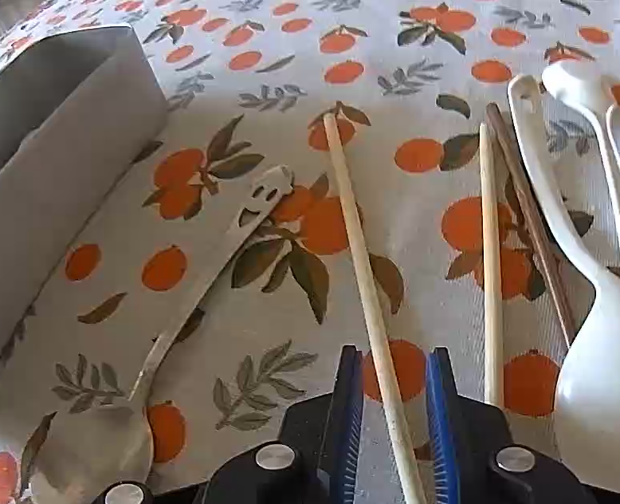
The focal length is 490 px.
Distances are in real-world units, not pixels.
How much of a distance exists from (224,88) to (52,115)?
10.6 centimetres

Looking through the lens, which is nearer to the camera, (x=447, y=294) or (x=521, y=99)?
(x=447, y=294)

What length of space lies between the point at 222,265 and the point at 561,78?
0.165 m

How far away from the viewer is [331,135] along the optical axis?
21.1 centimetres

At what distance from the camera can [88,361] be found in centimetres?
17.6

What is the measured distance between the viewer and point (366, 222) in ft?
0.601

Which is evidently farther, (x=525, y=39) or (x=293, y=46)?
(x=293, y=46)

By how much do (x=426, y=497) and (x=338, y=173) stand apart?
126 mm

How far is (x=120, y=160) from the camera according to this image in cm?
23.6

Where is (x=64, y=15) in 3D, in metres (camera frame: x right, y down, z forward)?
(-0.301, -0.270, 0.480)

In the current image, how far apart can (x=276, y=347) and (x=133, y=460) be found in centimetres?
6.4

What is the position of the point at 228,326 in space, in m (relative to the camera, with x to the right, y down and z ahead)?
(-0.029, 0.026, 0.170)

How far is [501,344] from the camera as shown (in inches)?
5.47

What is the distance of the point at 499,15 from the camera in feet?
0.838

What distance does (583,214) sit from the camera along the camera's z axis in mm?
160

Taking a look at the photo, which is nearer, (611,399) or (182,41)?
(611,399)

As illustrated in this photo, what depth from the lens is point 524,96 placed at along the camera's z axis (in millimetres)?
193
